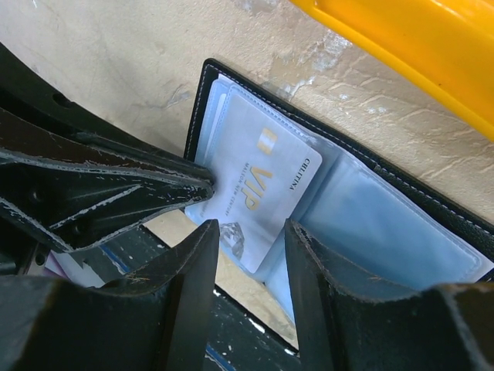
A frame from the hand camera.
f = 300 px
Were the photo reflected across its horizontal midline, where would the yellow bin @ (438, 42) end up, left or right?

right

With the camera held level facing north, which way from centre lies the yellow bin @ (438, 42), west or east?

east

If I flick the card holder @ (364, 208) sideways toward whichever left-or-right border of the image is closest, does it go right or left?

right

